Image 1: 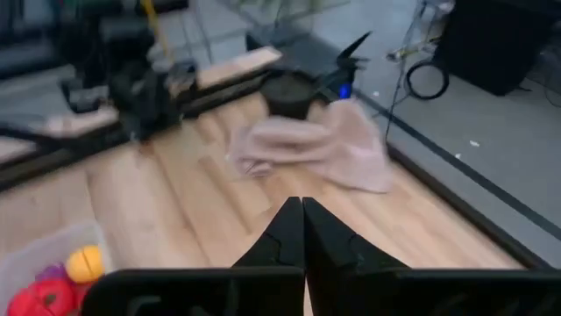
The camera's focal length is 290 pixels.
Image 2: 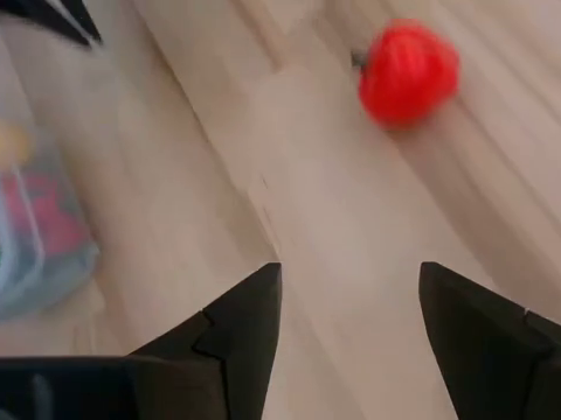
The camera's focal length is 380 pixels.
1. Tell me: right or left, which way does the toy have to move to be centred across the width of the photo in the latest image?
left
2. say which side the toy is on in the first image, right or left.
left
